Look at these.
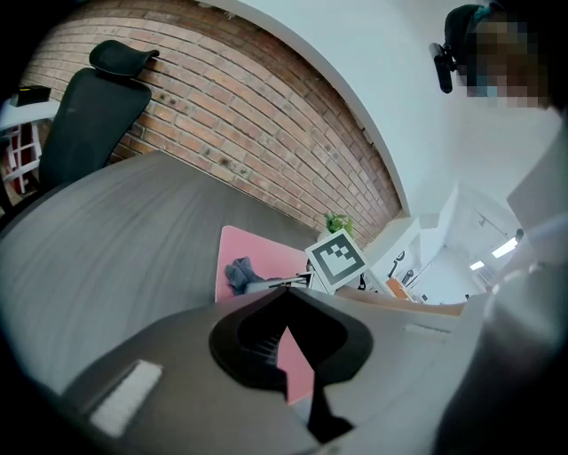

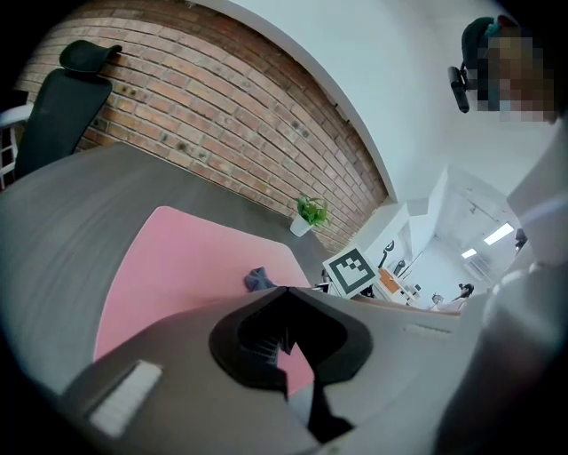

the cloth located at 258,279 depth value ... 28 cm
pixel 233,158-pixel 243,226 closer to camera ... pixel 243,226
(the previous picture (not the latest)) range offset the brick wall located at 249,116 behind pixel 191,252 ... 25 cm
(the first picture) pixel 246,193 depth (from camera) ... 66 cm
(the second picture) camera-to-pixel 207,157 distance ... 51 cm
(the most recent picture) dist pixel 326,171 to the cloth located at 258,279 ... 74 cm
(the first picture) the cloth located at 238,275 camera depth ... 21 cm
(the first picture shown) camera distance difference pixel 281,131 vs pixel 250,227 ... 10 cm
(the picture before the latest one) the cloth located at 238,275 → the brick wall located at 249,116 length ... 61 cm
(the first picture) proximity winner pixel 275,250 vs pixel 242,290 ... pixel 242,290
